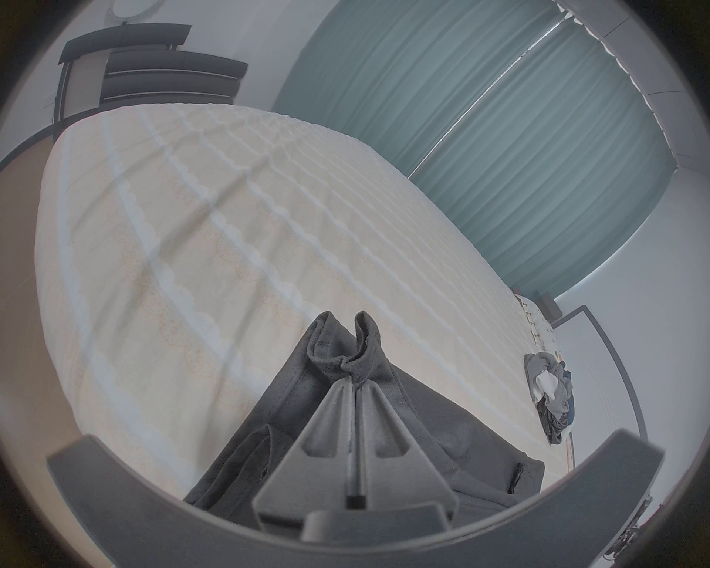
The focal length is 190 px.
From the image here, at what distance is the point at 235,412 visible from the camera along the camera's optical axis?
9.6 centimetres

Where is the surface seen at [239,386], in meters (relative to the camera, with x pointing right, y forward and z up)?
(-0.077, 0.107, -0.068)

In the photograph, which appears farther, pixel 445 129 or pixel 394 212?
pixel 445 129

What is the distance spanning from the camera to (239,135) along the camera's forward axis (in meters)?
0.288

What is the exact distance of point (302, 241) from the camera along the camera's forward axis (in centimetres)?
22.2

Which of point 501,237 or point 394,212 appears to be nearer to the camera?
point 394,212

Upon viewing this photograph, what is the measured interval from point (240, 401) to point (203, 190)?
0.218 m

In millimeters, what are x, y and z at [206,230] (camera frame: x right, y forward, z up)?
(-142, 154, 52)

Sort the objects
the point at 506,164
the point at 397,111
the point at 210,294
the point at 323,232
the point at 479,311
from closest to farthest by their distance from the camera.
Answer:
1. the point at 210,294
2. the point at 323,232
3. the point at 479,311
4. the point at 506,164
5. the point at 397,111

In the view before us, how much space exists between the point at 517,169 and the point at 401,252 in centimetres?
151.2

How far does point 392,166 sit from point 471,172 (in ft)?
2.192

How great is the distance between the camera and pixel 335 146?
1.967 ft

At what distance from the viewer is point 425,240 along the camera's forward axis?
49.5 cm

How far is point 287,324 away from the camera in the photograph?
0.155 metres

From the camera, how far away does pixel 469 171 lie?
3.893 feet

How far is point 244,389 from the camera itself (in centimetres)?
10.8

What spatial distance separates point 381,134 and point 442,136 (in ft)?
1.606

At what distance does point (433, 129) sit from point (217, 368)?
1.746 meters

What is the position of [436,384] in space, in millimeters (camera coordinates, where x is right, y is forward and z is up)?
(103, 212, -124)

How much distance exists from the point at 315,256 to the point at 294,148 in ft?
1.137

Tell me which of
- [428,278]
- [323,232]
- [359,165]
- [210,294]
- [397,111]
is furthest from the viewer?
[397,111]

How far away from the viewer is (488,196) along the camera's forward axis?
47.70 inches

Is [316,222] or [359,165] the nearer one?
[316,222]
